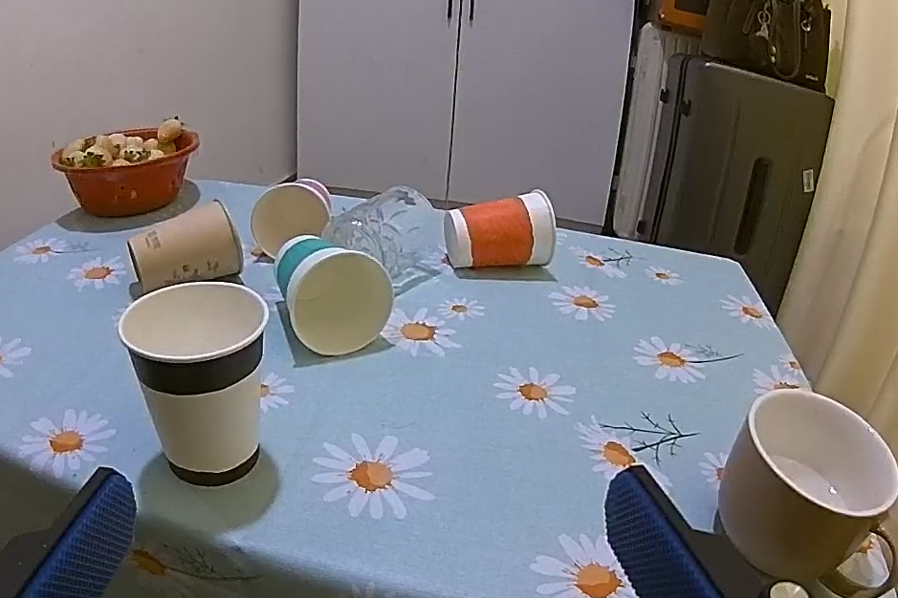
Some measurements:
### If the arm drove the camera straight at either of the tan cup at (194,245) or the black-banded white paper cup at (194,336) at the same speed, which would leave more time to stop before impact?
The tan cup

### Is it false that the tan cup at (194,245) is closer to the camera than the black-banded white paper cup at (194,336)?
Yes

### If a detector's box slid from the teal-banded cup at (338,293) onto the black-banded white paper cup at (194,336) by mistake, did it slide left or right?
Left

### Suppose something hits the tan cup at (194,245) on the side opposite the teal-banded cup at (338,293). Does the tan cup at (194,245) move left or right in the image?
Right

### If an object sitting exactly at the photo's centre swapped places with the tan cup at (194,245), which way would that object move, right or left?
Left

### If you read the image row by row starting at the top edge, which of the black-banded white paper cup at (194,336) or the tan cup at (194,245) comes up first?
The tan cup

